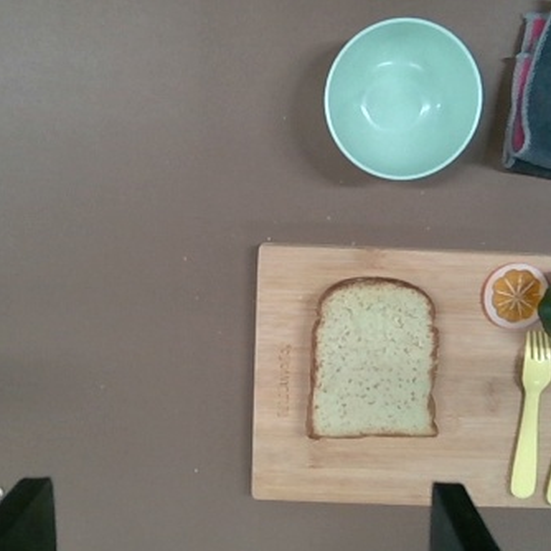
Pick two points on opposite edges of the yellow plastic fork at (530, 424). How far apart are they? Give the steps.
Real size ≈ 15.9 cm
Edge pixels: (523, 498), (541, 330)
Apparent size = sqrt((541 - 523)^2 + (498 - 330)^2) = 169 px
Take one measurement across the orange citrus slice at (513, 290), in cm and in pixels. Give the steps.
Real size ≈ 5.6 cm
Edge pixels: (503, 325), (522, 264)
Apparent size = sqrt((522 - 503)^2 + (325 - 264)^2) = 64 px
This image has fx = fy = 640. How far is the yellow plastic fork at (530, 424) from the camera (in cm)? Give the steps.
Depth = focal length * real size / apparent size = 640 * 15.9 / 169 = 60.2 cm
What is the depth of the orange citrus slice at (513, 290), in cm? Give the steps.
Depth = focal length * real size / apparent size = 640 * 5.6 / 64 = 56.0 cm
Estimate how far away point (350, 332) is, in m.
0.549
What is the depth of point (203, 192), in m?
0.554
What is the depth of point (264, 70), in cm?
53.5
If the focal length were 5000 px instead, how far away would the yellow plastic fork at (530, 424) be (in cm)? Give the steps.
Depth = focal length * real size / apparent size = 5000 * 15.9 / 169 = 470.4 cm
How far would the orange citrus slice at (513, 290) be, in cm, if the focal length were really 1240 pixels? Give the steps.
Depth = focal length * real size / apparent size = 1240 * 5.6 / 64 = 108.5 cm
